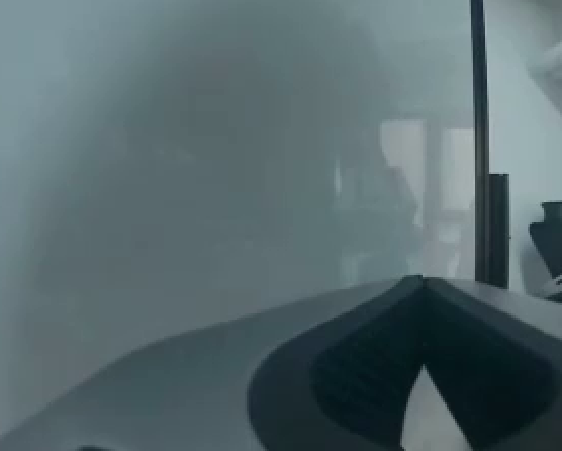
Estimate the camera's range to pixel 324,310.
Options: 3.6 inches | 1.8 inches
3.6 inches
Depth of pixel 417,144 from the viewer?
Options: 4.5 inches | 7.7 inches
7.7 inches
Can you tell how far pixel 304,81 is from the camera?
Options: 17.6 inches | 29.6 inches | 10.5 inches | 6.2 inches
6.2 inches
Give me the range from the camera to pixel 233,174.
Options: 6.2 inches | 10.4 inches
6.2 inches
